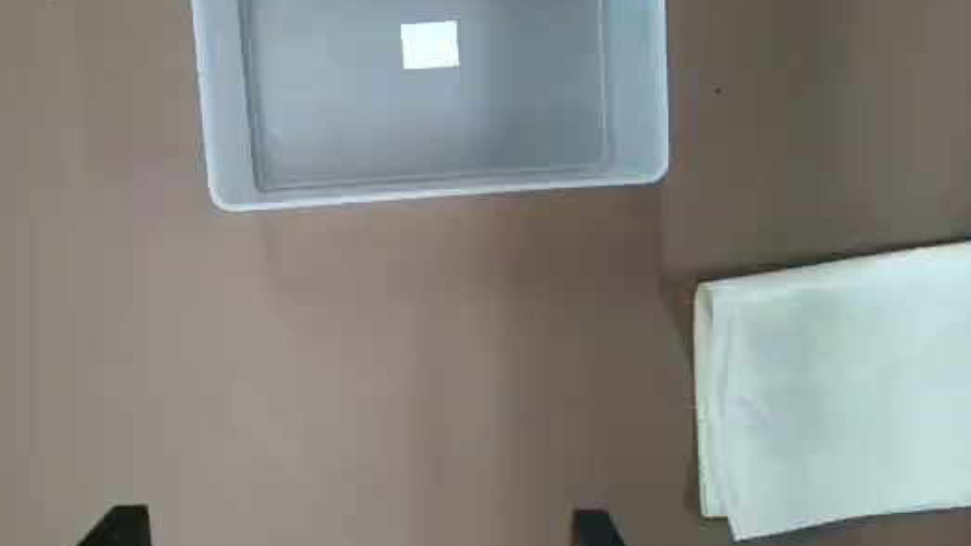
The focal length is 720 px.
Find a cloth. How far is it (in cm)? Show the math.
Location: (843, 374)
Edge pixels: (832, 263), (868, 515)
Size in the image = √((868 − 832)² + (515 − 263)²) = 255 px
Actual size ≈ 22.6 cm
Depth = focal length × actual size ÷ size in the image = 720 × 22.6 ÷ 255 = 63.8 cm
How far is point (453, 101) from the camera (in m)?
0.60
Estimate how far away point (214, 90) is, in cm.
51.8
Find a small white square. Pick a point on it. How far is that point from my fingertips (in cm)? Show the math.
Where the fingertips would meet: at (366, 520), depth ≈ 15.6 cm
Small white square: at (427, 43), depth ≈ 59.0 cm
Forward = object depth − fingertip depth = 59.0 − 15.6 = 43.4 cm
Right of the fingertips ≈ 2.8 cm
Down from the fingertips ≈ -25.0 cm
Distance = √(forward² + right² + down²) = √(43.4² + 2.8² + (-25.0)²) = 50.2 cm
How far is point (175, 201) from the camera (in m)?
0.60
